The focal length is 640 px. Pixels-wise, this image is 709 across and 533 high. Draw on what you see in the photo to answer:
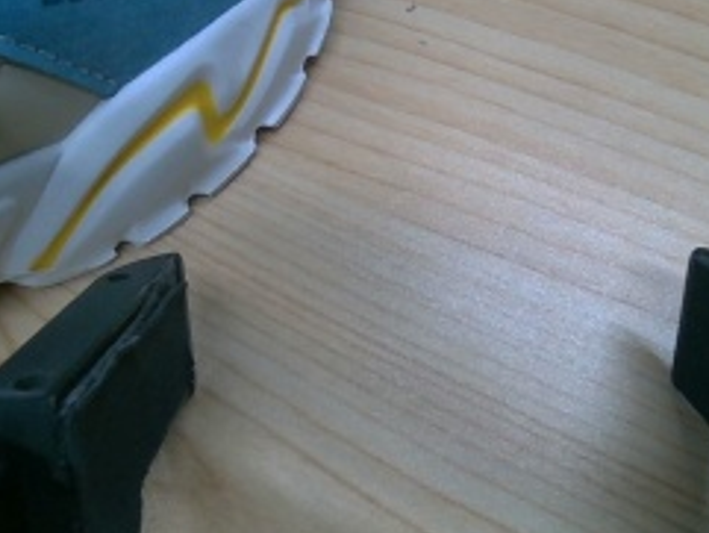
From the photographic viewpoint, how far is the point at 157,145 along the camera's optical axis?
0.108 m

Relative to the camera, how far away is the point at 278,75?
124 mm

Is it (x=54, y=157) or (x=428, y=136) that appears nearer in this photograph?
(x=54, y=157)

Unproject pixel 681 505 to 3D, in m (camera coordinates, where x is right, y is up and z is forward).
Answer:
(0.050, -0.036, 0.096)

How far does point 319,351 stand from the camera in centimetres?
10.9

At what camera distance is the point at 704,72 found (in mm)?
131

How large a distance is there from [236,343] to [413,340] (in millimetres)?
30

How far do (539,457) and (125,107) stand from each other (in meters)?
0.085

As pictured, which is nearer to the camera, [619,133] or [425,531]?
[425,531]

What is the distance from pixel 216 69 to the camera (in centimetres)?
11.1

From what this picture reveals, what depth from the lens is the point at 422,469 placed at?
0.329ft

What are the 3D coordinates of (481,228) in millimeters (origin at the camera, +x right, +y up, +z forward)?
(24, 7, 118)

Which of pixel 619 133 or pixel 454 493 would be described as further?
pixel 619 133

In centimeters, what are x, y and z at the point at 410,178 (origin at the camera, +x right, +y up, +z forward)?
(1.1, 1.7, 12.3)

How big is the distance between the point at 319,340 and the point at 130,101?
1.94 inches

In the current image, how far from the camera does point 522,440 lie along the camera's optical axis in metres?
0.102

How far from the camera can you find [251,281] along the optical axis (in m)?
0.116

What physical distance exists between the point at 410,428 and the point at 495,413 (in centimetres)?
1.4

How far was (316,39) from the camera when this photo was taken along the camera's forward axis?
133 millimetres

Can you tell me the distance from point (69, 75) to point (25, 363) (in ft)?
0.153

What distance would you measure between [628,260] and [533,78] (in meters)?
0.044
